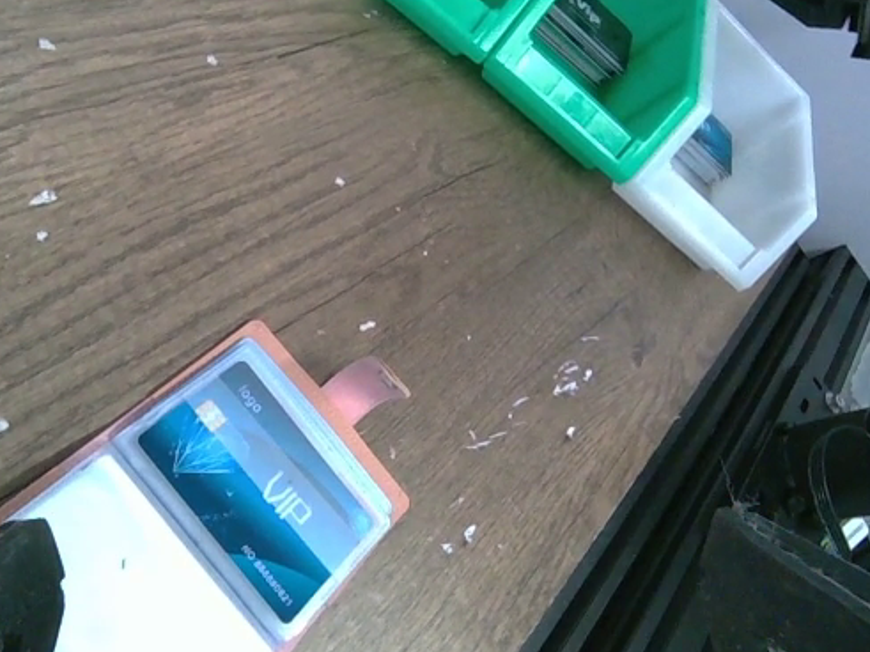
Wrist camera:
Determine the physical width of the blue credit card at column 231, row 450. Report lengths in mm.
Approximately 52 mm
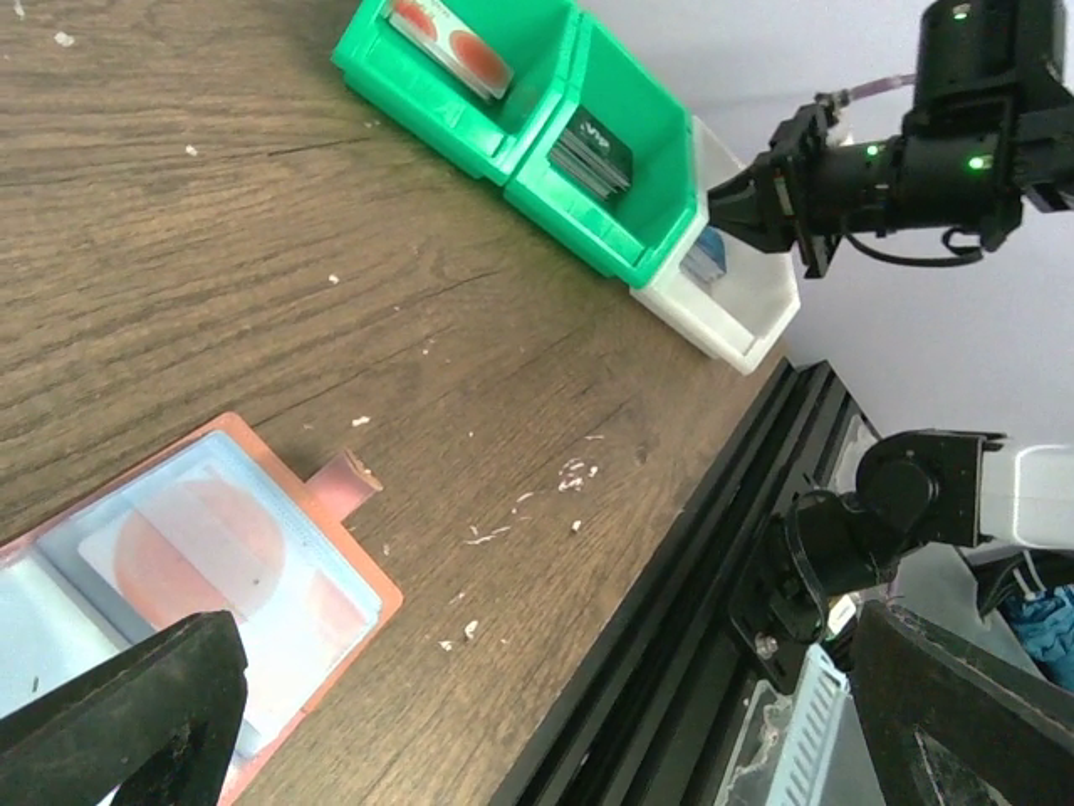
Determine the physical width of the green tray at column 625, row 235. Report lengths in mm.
Approximately 113 mm
